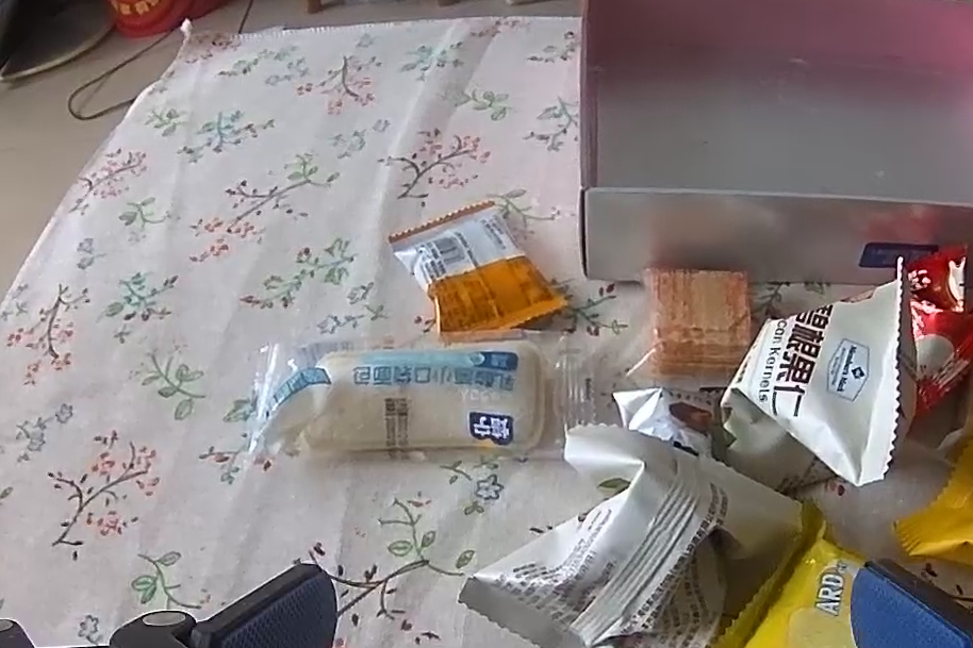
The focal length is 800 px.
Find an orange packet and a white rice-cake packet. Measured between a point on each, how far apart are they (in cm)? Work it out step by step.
Orange packet: at (479, 282), depth ≈ 30.8 cm
White rice-cake packet: at (415, 399), depth ≈ 26.7 cm
Offset across the image ≈ 4.7 cm
Depth offset = 30.8 − 26.7 = 4.1 cm
Straight-line distance = √(offset across the image² + depth offset²) = √(4.7² + 4.1²) = 6.2 cm
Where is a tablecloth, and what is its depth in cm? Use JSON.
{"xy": [170, 239], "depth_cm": 34.9}
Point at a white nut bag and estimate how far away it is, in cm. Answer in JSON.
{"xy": [841, 378], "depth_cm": 22.7}
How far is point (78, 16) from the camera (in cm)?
121.3
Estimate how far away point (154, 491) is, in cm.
26.5
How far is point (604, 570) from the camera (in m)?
0.20
